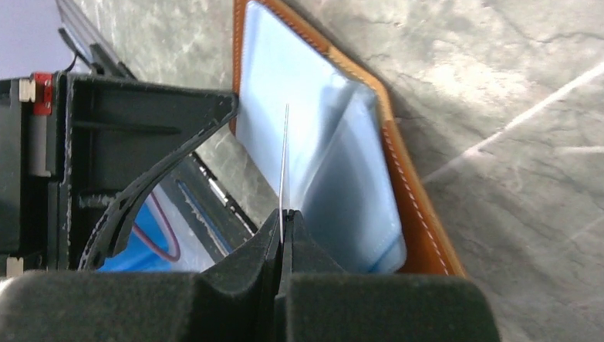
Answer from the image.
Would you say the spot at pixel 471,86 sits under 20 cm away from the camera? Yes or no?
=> Yes
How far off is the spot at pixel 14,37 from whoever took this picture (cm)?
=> Somewhere near 54.3 cm.
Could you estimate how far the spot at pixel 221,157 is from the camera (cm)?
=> Somewhere near 26.4 cm.
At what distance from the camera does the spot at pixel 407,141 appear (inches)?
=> Around 4.9 in.
